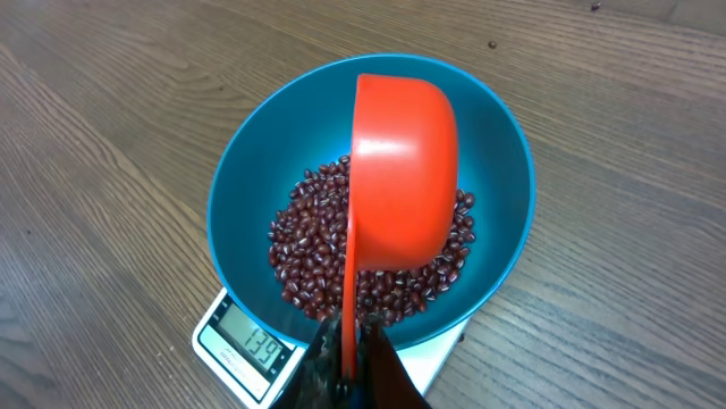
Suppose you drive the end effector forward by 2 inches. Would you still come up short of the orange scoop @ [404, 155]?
No.
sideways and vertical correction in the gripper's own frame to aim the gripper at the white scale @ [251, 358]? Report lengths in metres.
Left 0.074 metres, down 0.127 metres.
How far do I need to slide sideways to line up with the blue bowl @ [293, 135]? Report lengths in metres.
Left 0.046 metres.
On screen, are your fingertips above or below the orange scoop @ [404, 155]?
Below.
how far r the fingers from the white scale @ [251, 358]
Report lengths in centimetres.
18.3 centimetres.
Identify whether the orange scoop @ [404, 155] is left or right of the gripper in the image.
Right.
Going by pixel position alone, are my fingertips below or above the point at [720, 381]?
Above.
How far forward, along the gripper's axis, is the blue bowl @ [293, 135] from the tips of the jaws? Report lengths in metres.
0.169 metres.
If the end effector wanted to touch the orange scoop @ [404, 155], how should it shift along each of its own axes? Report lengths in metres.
Right 0.011 metres, up 0.043 metres, forward 0.019 metres.
